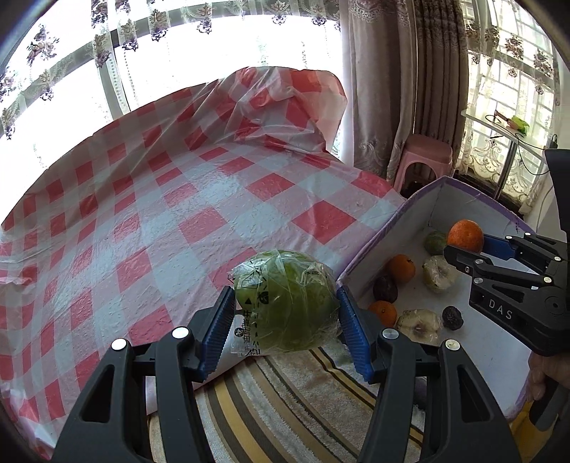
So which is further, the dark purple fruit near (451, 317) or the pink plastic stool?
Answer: the pink plastic stool
